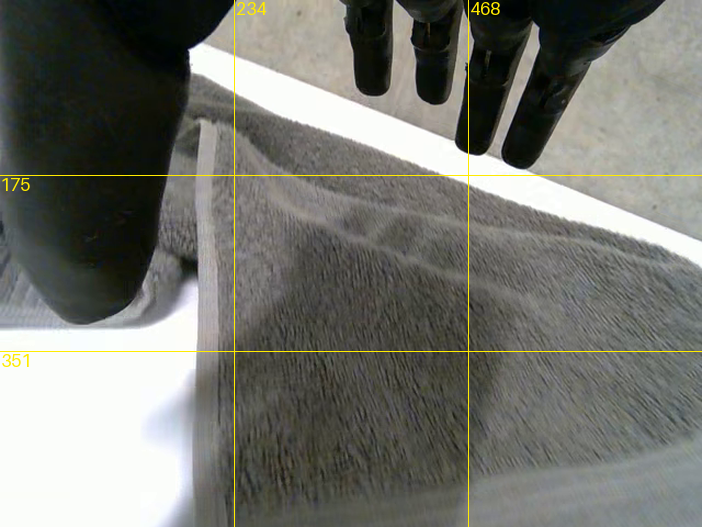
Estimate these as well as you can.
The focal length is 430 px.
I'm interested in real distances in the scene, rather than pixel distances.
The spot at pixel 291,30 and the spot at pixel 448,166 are 382 mm apart.
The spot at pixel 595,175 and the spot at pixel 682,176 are 99 mm apart.
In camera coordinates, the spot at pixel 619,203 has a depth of 590 mm.
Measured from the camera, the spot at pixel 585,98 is 569 mm away.
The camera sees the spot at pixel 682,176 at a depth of 547 mm.
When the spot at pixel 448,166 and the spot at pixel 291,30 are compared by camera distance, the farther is the spot at pixel 291,30.
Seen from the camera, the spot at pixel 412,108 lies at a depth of 681 mm.
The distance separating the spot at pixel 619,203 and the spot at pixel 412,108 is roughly 328 mm.
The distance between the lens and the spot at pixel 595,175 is 594 mm.
